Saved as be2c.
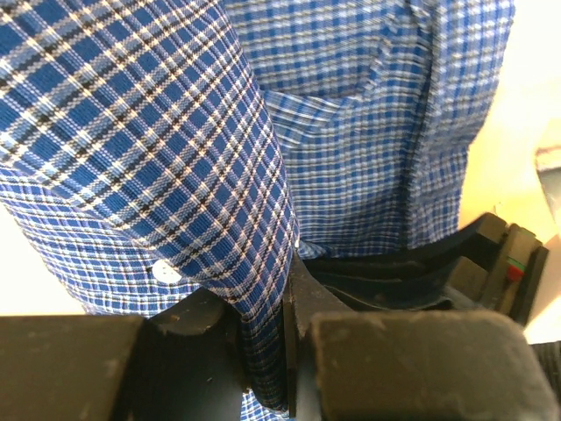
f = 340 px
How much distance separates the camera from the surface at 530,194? Approximately 8.1 inches.
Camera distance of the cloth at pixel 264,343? I'd estimate 3.8 inches.
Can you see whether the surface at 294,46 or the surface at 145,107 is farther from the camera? My answer is the surface at 294,46.
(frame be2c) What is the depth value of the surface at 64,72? 2.4 inches.
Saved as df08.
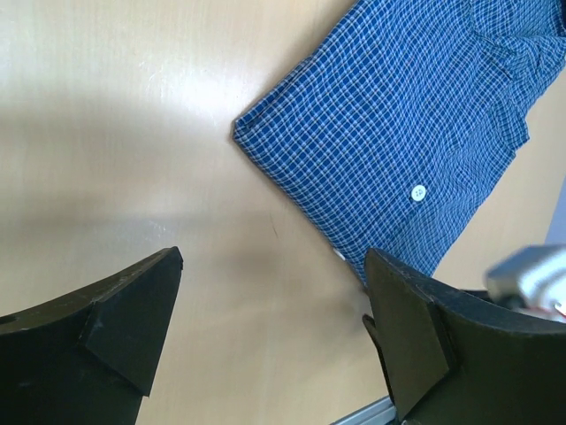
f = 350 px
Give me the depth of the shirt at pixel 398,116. Roughly 10.0 inches.
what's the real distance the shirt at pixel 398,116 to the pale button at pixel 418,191 ~2.6 inches
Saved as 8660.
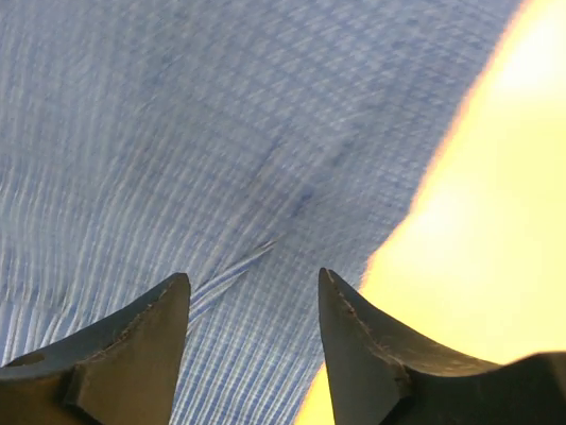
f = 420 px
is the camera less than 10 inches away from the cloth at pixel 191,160 yes
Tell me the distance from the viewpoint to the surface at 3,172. I'd say 8.2 inches.
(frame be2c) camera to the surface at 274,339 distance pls Depth: 3.9 inches.
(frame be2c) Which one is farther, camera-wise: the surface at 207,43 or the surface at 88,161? The surface at 207,43 lies farther out.
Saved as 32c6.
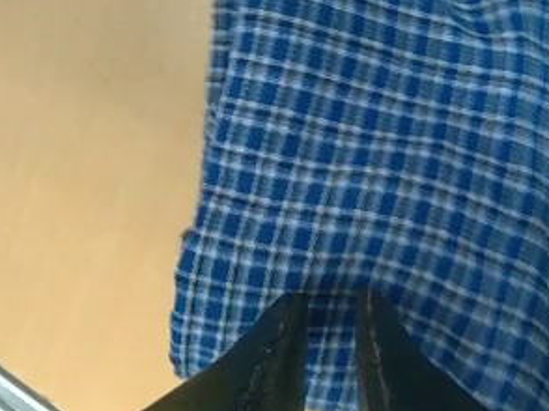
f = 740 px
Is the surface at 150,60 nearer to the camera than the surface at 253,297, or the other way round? Looks like the surface at 253,297.
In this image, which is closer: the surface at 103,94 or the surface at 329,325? I'd say the surface at 329,325.
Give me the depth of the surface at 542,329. About 5.7 inches from the camera.
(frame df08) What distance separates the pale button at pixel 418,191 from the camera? The camera is 11.1 inches from the pale button at pixel 418,191.
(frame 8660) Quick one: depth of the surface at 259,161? It's roughly 7.8 inches from the lens.
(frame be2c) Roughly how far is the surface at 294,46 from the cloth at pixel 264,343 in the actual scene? I'd say 4.0 inches.
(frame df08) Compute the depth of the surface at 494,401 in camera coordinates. 2.5 inches from the camera.
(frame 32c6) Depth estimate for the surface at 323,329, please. Roughly 6.2 inches.
